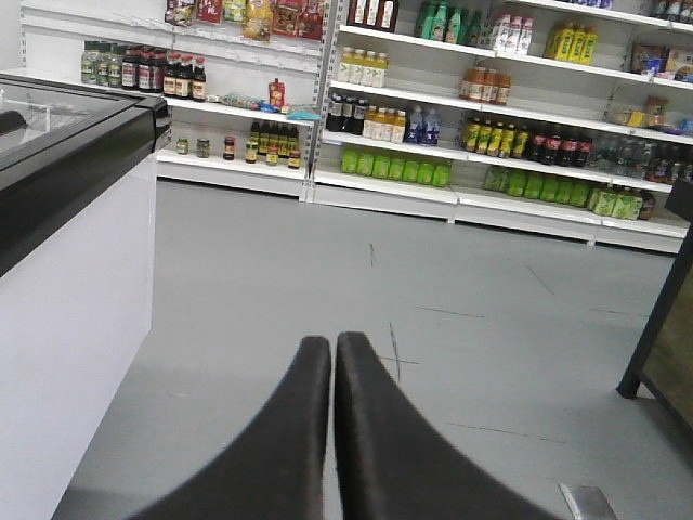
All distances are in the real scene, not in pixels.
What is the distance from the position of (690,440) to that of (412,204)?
6.612ft

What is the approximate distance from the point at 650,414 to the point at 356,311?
3.477 ft

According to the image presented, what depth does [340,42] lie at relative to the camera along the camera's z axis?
331.4 centimetres

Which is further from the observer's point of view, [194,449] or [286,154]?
[286,154]

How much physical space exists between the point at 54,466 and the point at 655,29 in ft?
12.062

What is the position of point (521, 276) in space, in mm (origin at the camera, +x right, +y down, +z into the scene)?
(953, 196, 2732)

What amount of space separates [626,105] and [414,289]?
2.160 m

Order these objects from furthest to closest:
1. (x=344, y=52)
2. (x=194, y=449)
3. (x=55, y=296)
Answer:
(x=344, y=52) > (x=194, y=449) > (x=55, y=296)

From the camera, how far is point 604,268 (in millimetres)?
3050

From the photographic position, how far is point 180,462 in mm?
1305

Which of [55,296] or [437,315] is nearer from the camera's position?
[55,296]

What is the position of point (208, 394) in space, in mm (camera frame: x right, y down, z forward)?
(-358, 448, 1540)

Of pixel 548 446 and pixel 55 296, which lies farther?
pixel 548 446

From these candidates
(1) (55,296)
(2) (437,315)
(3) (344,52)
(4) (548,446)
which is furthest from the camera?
(3) (344,52)

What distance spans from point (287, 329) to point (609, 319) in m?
1.508

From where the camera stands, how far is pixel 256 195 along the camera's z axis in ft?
10.672

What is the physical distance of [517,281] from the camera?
2.678 metres

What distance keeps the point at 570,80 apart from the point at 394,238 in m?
1.597

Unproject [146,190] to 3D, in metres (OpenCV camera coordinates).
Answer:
(-0.359, -0.092, 1.032)

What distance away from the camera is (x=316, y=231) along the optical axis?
287.1 cm

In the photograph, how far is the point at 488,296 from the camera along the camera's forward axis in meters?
2.459

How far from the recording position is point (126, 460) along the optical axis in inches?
50.48

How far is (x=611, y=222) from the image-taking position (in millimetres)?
3396
